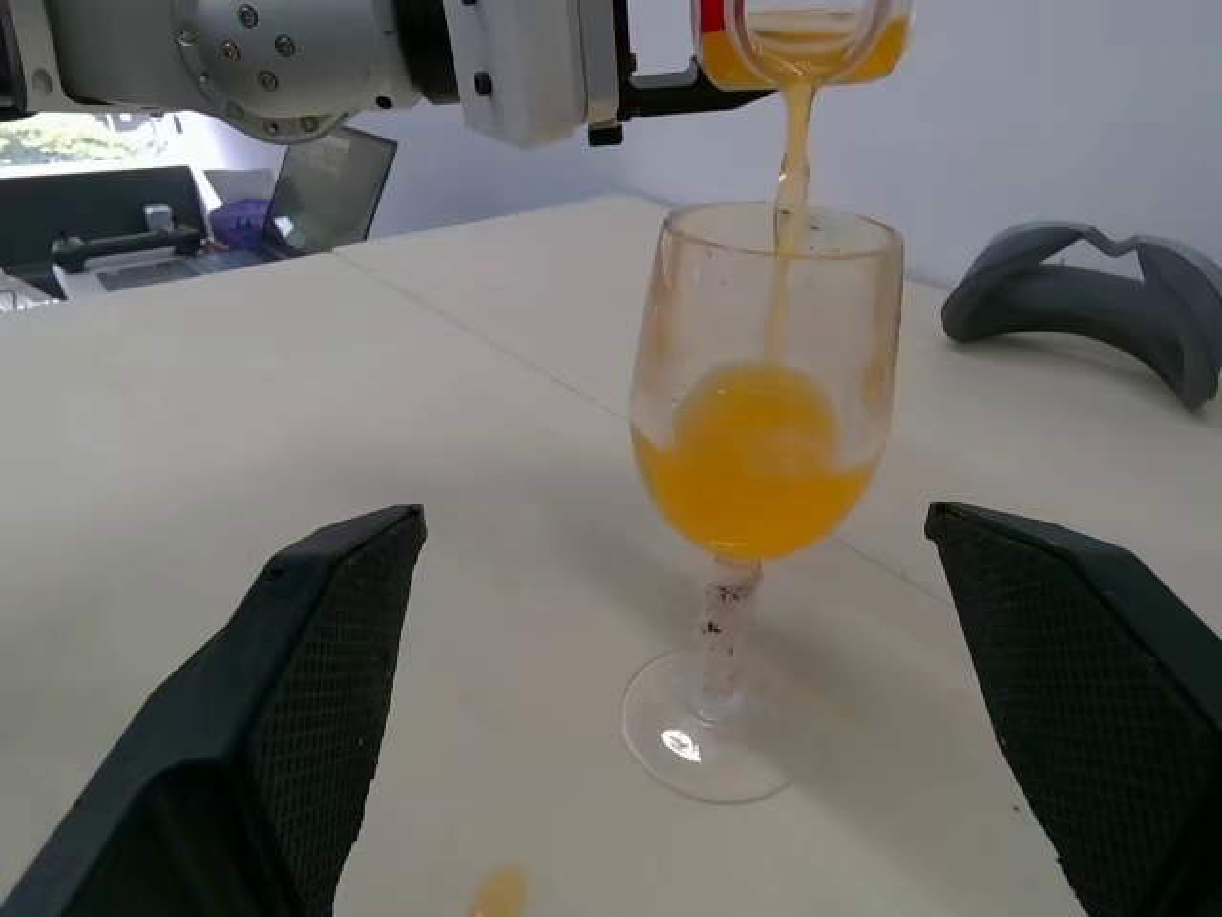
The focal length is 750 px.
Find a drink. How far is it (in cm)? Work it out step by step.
Pixel: (749, 478)
Edges: (670, 520), (833, 410)
Size in pixels = sqrt((833 - 670)^2 + (520 - 410)^2) = 197 px
Actual size ≈ 5.1 cm
Distance from the camera = focal length * actual size / size in pixels = 750 * 5.1 / 197 = 19.4 cm
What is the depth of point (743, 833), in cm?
24.2
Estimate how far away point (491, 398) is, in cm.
49.0
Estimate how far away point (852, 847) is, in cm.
24.0
